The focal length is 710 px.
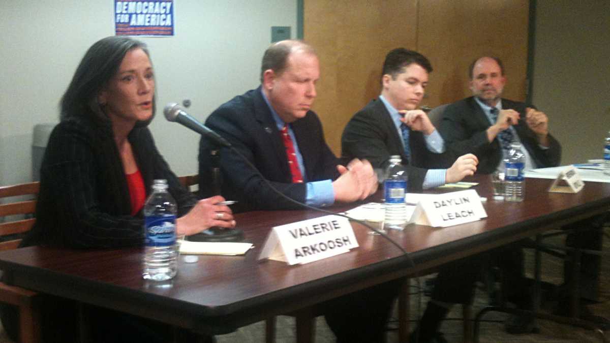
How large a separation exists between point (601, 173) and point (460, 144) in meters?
0.67

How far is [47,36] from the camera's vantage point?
3.72 metres

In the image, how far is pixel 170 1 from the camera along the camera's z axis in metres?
4.10

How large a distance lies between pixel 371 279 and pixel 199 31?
3.02 meters

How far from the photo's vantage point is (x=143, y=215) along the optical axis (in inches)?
77.2

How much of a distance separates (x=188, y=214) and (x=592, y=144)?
16.4 feet

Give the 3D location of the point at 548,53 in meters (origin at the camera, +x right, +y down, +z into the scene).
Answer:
(2.04, -0.99, 5.93)

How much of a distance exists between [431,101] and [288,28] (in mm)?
1315

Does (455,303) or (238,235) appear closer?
(238,235)

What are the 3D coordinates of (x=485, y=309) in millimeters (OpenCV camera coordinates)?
(703, 540, 2766)

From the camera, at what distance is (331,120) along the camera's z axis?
4676mm

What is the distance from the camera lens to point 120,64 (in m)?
1.90

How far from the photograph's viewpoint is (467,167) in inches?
104

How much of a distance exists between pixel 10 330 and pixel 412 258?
96 centimetres

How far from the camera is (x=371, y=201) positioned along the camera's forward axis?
236cm

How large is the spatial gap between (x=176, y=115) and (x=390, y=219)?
665 millimetres

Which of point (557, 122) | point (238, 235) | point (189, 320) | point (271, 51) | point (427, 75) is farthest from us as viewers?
point (557, 122)

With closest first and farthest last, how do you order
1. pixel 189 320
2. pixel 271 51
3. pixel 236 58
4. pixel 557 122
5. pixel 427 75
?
pixel 189 320 → pixel 271 51 → pixel 427 75 → pixel 236 58 → pixel 557 122

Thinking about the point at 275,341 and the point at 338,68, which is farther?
the point at 338,68

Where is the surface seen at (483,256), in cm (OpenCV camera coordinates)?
(64, 30, 254)

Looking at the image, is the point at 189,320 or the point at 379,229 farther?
the point at 379,229

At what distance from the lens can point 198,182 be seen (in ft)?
8.09

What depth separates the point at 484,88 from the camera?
381 centimetres
